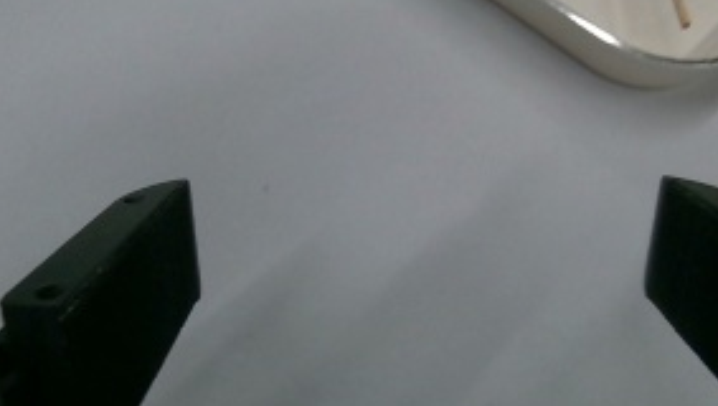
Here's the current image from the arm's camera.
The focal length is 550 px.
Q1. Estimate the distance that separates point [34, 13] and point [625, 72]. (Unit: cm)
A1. 17 cm.

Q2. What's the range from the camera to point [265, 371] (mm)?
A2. 119 mm.

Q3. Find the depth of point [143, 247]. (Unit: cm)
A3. 8 cm.

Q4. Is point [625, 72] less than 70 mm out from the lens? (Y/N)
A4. N.

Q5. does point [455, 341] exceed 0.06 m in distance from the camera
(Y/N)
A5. Y.

